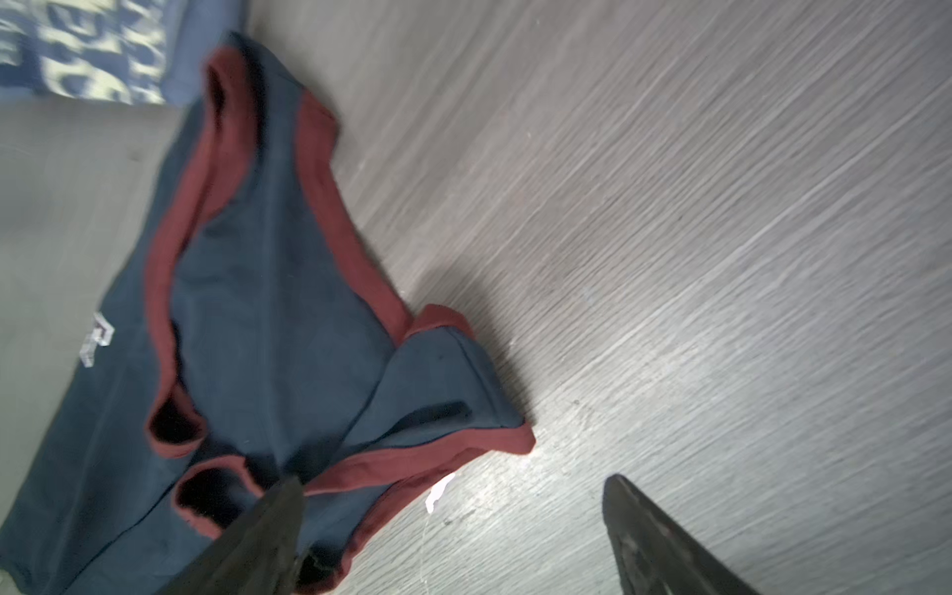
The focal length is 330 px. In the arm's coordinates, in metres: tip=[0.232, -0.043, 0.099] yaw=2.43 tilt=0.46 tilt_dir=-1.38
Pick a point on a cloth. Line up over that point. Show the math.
Cloth: at (266, 368)
Going straight down, the gripper lands at: (519, 368)
Error right in the picture ~ -0.156 m
Error up in the picture ~ -0.015 m
Picture right, in the arm's axes = (cos(yaw), sin(yaw)) = (cos(2.43), sin(2.43)) = (-0.757, 0.653)
Picture up, in the arm's axes = (-sin(yaw), cos(yaw)) = (-0.653, -0.757)
Move = error right * picture right + error up * picture up = -0.156 * (-0.757, 0.653) + (-0.015) * (-0.653, -0.757) = (0.128, -0.091) m
Target = tip + move = (0.232, -0.043) + (0.128, -0.091) = (0.360, -0.134) m
Length of the move = sqrt(0.128**2 + (-0.091)**2) = 0.157 m
Lined up already (within 0.02 m)? 0.157 >= 0.02, so no
